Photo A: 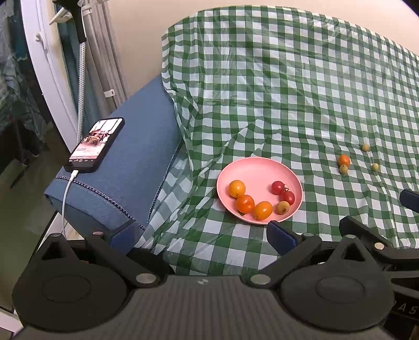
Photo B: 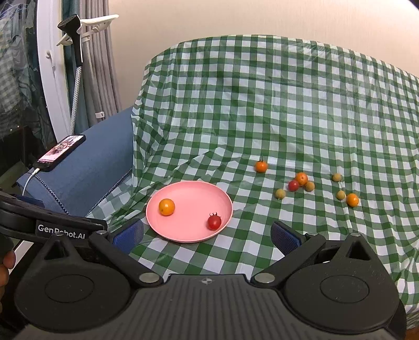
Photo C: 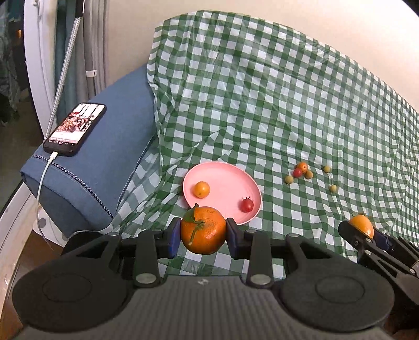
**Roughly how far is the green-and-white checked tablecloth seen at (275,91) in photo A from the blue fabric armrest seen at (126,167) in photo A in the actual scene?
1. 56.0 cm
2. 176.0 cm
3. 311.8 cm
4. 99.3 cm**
1

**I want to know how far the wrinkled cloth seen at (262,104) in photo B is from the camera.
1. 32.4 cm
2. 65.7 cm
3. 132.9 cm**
2

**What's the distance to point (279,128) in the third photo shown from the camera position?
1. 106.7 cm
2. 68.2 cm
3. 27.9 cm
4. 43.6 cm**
2

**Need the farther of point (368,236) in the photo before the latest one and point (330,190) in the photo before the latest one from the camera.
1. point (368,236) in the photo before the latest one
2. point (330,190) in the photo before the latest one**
2

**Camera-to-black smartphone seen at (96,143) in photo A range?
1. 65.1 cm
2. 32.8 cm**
2

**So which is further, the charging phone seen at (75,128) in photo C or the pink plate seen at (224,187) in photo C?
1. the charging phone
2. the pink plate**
2

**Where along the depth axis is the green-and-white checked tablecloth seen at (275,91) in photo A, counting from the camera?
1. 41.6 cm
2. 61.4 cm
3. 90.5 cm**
2

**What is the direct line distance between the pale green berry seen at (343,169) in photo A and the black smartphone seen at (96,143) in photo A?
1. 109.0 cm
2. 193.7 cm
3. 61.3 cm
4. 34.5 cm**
3

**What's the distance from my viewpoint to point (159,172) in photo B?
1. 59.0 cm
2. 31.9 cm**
1

